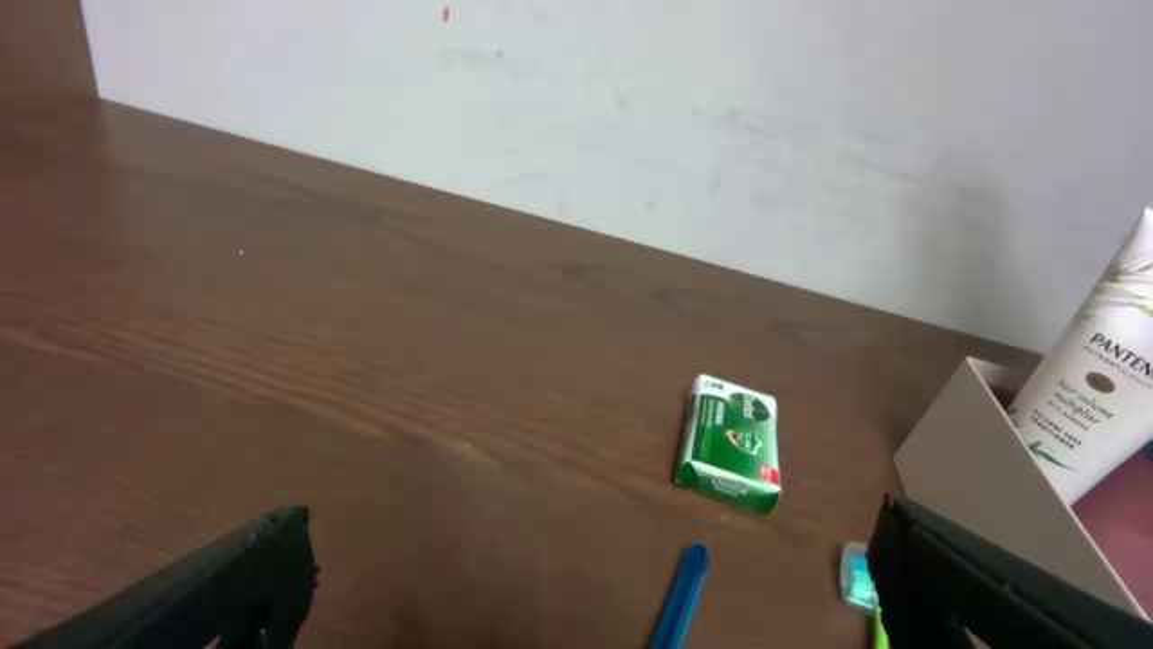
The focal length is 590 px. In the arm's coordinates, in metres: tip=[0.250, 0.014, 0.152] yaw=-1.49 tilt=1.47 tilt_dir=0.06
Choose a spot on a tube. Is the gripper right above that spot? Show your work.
Tube: pixel (1083, 404)
Spot straight below the gripper: below the image
Offset right in the image ≈ 0.274 m
Offset up in the image ≈ 0.167 m
Image right, in the arm's axes = (cos(yaw), sin(yaw)) = (cos(-1.49), sin(-1.49)) = (0.081, -0.997)
Image up, in the arm's axes = (-sin(yaw), cos(yaw)) = (0.997, 0.081)
Move = offset right × image right + offset up × image up = 0.274 × (0.081, -0.997) + 0.167 × (0.997, 0.081) = (0.189, -0.260) m
New position = tip + move = (0.250, 0.014) + (0.189, -0.260) = (0.439, -0.246) m
Distance to move = √(0.189² + (-0.260)²) = 0.321 m
Lined up (within 0.02 m)? 0.321 ≥ 0.02, so no
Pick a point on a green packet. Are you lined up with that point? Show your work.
Green packet: pixel (726, 462)
Spot straight below the gripper: below the image
Offset right in the image ≈ 0.121 m
Offset up in the image ≈ 0.178 m
Image right, in the arm's axes = (cos(yaw), sin(yaw)) = (cos(-1.49), sin(-1.49)) = (0.081, -0.997)
Image up, in the arm's axes = (-sin(yaw), cos(yaw)) = (0.997, 0.081)
Move = offset right × image right + offset up × image up = 0.121 × (0.081, -0.997) + 0.178 × (0.997, 0.081) = (0.187, -0.106) m
New position = tip + move = (0.250, 0.014) + (0.187, -0.106) = (0.437, -0.092) m
Distance to move = √(0.187² + (-0.106)²) = 0.215 m
Lined up (within 0.02 m)? 0.215 ≥ 0.02, so no
